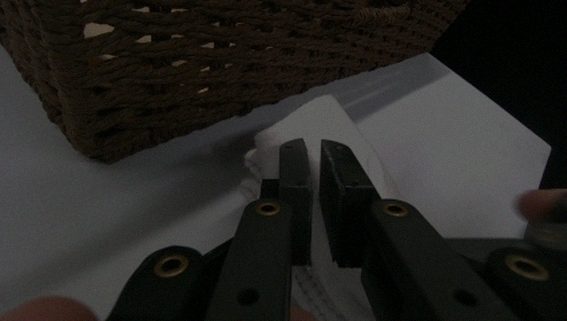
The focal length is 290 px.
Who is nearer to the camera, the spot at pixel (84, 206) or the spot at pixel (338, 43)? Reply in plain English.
Should be the spot at pixel (84, 206).

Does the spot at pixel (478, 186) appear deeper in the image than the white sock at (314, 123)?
yes

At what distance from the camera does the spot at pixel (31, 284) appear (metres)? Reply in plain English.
It's roughly 0.095 m from the lens.

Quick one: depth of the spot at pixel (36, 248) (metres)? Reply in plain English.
Roughly 0.101 m from the viewpoint.

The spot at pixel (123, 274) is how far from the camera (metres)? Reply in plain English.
The spot at pixel (123, 274) sits about 0.105 m away.

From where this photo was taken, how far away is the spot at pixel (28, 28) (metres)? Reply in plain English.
Approximately 0.101 m.

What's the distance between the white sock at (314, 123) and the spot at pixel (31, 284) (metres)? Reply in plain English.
About 0.109 m, straight-line.

